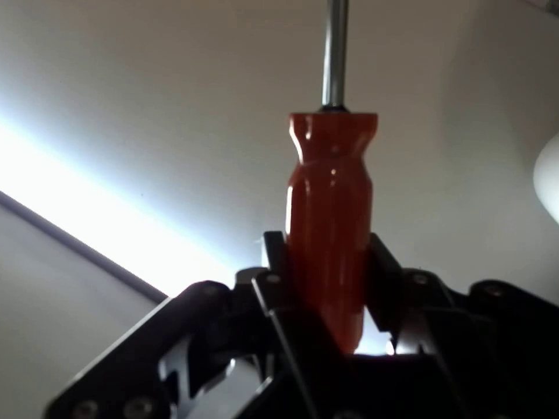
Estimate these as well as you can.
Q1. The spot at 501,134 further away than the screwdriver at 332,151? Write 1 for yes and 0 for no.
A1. 1

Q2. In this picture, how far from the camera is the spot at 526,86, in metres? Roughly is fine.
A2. Its depth is about 0.34 metres.

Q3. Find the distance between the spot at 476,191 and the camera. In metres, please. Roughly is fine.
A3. It's roughly 0.37 metres from the lens.

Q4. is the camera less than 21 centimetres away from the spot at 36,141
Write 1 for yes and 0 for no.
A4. 0

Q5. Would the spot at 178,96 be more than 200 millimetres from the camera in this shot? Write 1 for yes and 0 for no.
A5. 1

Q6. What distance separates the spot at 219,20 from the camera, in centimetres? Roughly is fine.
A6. Maybe 37 centimetres.

